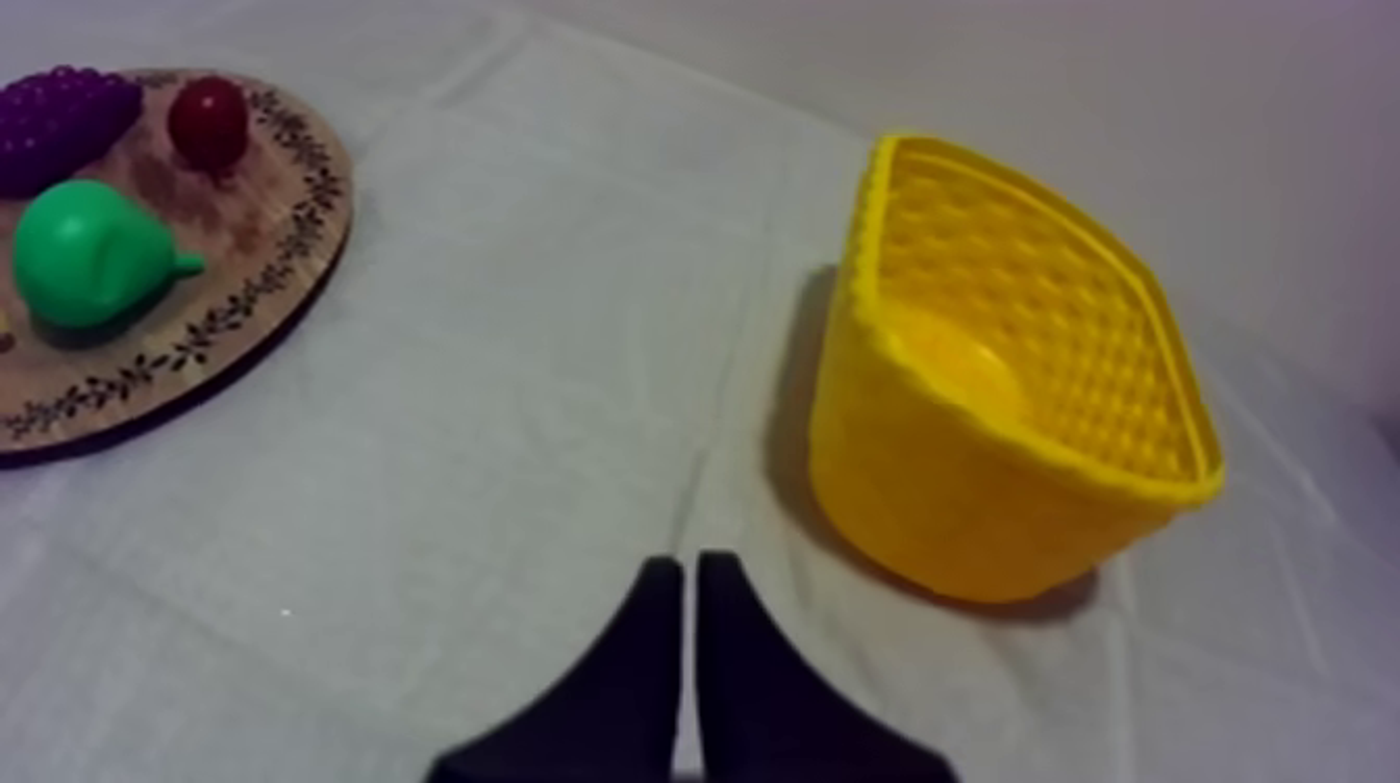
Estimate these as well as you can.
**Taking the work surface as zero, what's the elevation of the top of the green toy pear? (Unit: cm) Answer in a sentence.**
It reaches 5.8 centimeters.

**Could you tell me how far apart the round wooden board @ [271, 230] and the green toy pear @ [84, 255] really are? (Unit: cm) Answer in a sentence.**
I get 10.6 centimeters.

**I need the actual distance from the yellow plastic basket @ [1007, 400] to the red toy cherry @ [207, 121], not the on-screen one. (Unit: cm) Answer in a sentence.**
The distance is about 47.2 centimeters.

